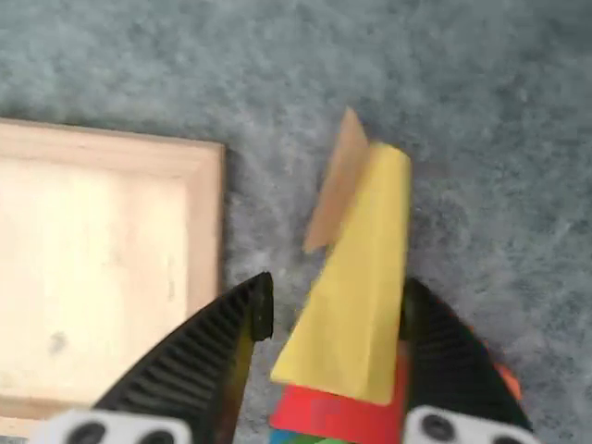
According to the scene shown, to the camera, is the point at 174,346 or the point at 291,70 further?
the point at 291,70

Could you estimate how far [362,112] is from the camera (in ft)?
0.430

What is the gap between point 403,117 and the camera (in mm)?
131

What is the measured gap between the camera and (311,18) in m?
0.122

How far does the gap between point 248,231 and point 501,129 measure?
8.8cm

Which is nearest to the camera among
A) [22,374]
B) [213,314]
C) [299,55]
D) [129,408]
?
[129,408]

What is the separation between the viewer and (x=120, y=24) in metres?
0.124

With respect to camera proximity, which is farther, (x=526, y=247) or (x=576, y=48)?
(x=526, y=247)

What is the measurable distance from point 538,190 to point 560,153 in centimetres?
1.3

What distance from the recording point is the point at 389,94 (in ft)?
0.424

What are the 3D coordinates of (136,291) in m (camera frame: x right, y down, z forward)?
(-0.056, 0.027, 0.152)

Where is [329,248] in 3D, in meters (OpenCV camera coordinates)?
(0.014, 0.011, 0.147)

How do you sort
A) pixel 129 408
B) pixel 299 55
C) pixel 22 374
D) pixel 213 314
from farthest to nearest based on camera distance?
pixel 22 374 → pixel 299 55 → pixel 213 314 → pixel 129 408

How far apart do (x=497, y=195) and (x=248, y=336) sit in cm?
9.3

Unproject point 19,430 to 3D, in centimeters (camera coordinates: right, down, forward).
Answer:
(-10.5, 8.3, 16.1)

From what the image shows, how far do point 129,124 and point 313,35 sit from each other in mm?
63

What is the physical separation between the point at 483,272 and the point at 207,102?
110 millimetres

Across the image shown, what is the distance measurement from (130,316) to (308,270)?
0.068 m

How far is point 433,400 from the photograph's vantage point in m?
0.080

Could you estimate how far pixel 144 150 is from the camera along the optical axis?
0.417 ft

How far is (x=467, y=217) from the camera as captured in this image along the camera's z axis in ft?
0.467

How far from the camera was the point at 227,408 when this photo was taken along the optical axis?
0.278 ft

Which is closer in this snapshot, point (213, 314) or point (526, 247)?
point (213, 314)
